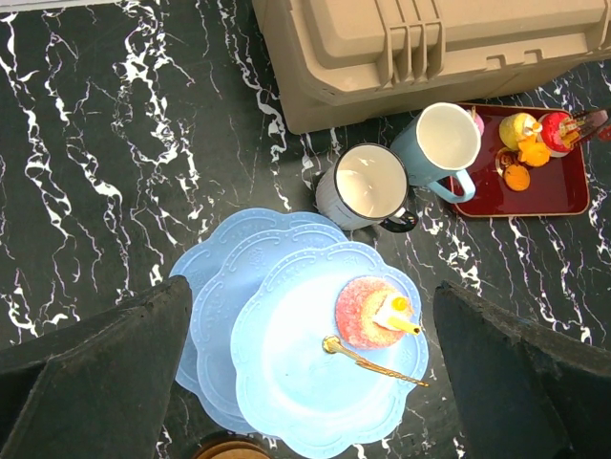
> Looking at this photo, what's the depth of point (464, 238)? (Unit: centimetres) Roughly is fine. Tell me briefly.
58 cm.
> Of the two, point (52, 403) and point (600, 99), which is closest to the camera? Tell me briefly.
point (52, 403)
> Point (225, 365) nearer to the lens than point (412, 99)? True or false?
true
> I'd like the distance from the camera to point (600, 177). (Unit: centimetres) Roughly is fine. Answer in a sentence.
The camera is 66 cm from point (600, 177).
